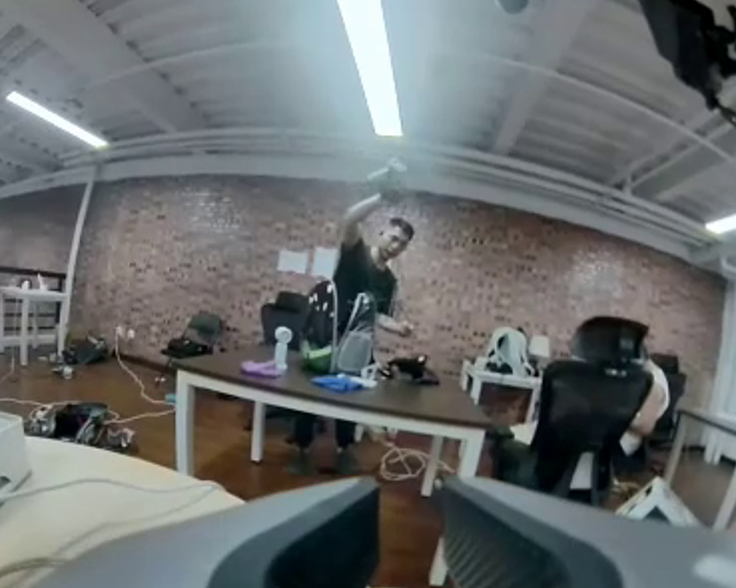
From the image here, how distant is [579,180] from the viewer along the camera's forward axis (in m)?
2.263

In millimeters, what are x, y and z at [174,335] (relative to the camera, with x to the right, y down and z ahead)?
(-2136, 410, 3051)

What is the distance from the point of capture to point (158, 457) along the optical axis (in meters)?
1.431

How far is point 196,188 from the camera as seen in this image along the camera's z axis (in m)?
3.214

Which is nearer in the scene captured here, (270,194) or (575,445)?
(575,445)

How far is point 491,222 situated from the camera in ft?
9.362

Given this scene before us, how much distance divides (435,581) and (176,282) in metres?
3.513

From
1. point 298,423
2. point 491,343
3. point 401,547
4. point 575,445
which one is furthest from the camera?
point 491,343

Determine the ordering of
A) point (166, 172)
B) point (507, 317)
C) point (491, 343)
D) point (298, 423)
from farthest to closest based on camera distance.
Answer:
point (166, 172) > point (507, 317) > point (491, 343) > point (298, 423)

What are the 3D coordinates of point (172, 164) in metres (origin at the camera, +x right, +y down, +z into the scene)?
(-2.338, -1.588, 3.264)

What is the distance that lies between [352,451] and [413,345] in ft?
4.069

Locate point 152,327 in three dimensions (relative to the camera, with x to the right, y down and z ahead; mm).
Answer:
(-2459, 323, 3094)

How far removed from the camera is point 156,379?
271.3 centimetres

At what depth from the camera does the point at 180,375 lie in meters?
1.019

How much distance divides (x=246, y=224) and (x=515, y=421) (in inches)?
133.49

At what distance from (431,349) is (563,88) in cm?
246.9

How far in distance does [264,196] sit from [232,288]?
1001 mm

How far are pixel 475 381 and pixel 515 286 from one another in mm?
1158

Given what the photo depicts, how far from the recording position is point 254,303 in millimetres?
2986

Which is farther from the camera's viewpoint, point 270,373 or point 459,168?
point 459,168

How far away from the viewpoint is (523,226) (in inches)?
110.84

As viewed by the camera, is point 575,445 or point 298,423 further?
point 298,423

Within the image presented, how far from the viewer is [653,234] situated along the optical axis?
260.3cm
